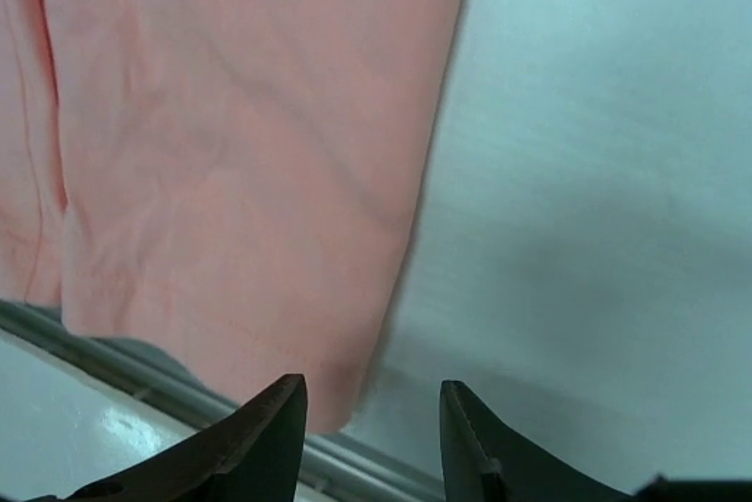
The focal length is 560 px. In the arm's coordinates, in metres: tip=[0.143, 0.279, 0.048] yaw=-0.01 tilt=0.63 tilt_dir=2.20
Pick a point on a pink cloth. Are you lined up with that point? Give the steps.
Pink cloth: at (238, 126)
Spot straight below the gripper: (417, 348)
Gap right in the picture: about -0.059 m
Gap up in the picture: about 0.065 m
Picture right, in the arm's axes = (cos(yaw), sin(yaw)) = (cos(-0.01), sin(-0.01)) = (1.000, -0.010)
Picture up, in the arm's axes = (-sin(yaw), cos(yaw)) = (0.010, 1.000)
Move = gap right * picture right + gap up * picture up = -0.059 * (1.000, -0.010) + 0.065 * (0.010, 1.000) = (-0.058, 0.066) m
New position = tip + move = (0.143, 0.279) + (-0.058, 0.066) = (0.085, 0.345) m
Length of the move = sqrt((-0.058)^2 + 0.066^2) = 0.088 m
Lined up (within 0.02 m)? 0.088 >= 0.02, so no
